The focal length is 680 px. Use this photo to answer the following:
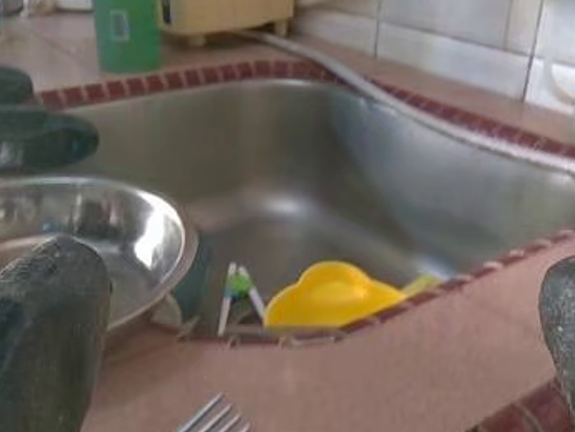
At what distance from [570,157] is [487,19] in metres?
0.185

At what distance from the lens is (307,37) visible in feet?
2.547

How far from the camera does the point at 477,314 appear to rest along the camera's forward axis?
0.284 m

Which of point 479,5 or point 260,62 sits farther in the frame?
point 260,62

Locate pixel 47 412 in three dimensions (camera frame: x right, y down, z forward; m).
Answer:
(-0.026, 0.022, 0.073)

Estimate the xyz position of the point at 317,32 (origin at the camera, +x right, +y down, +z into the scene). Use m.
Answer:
(0.034, -0.210, 0.775)

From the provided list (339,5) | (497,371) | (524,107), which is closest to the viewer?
(497,371)

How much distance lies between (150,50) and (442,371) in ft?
1.580

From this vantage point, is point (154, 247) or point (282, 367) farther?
point (154, 247)

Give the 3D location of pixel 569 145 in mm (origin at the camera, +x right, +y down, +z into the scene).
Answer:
(196, -49, 470)

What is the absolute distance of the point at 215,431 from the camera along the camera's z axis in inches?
8.34

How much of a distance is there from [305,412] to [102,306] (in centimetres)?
15.0

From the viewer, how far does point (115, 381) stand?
24.2 cm

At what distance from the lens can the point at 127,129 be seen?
24.28 inches

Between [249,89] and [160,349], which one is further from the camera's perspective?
[249,89]

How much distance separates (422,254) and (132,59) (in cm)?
32.1

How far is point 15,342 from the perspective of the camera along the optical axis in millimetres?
67

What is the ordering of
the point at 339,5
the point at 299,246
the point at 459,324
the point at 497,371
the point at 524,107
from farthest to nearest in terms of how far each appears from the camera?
1. the point at 339,5
2. the point at 299,246
3. the point at 524,107
4. the point at 459,324
5. the point at 497,371

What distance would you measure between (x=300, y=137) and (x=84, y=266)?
59.3 centimetres

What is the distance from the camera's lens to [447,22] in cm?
62.4

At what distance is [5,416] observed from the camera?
0.063 metres

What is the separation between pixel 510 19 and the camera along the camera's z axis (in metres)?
0.568

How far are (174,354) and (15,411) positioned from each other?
195 millimetres
